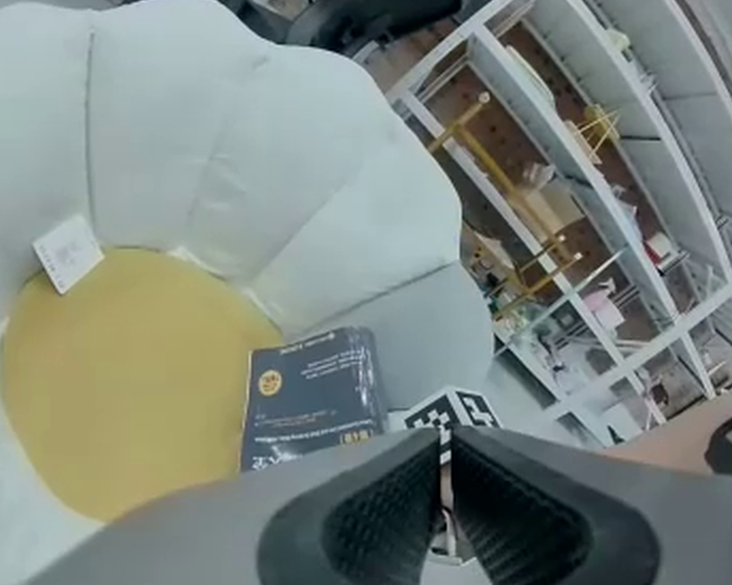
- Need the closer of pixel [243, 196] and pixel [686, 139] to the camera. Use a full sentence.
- Of pixel [243, 196] and pixel [686, 139], the lower depth value goes to pixel [243, 196].
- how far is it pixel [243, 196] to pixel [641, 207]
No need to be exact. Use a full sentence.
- Measured in 3D, the distance from pixel [243, 196] to pixel [641, 207] is 2265 mm.
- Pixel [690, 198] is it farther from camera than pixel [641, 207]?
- no
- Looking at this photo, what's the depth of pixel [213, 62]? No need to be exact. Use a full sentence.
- Measured from the camera, pixel [213, 62] is 356 mm away.
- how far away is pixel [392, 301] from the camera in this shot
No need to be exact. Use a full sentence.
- The estimated depth of pixel [392, 301] from the camera is 493 mm.
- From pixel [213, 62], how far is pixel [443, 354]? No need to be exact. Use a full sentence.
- The real-world distance between pixel [213, 62] and pixel [443, 354] is approximately 520 mm.
